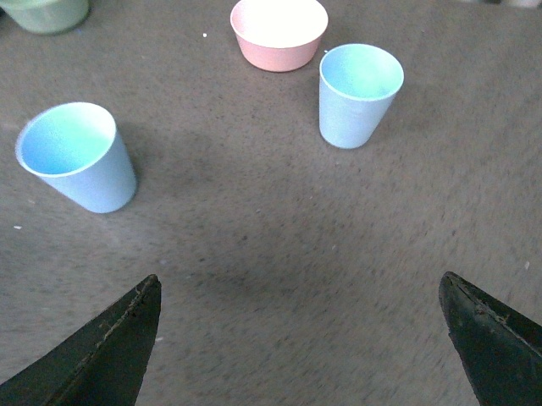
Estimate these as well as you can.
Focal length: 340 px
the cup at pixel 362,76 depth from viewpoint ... 35 cm
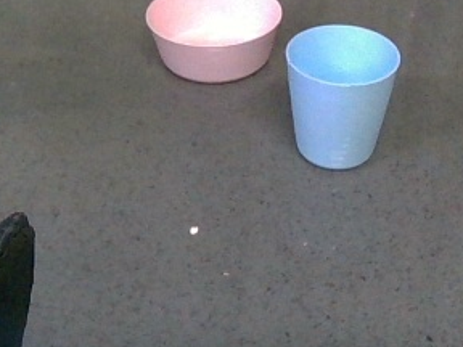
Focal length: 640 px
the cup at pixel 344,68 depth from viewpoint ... 48 cm
